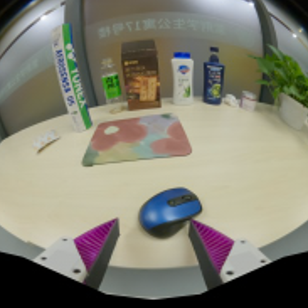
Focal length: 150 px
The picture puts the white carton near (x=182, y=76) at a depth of 451 millimetres.
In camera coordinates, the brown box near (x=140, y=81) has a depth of 450 millimetres.
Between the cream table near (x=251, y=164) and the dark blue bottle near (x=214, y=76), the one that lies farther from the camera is the dark blue bottle.
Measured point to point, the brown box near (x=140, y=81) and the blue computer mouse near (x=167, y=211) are 422 millimetres apart.
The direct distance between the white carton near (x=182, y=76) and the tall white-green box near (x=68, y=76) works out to 365 millimetres.
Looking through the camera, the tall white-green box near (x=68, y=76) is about 322 millimetres away.
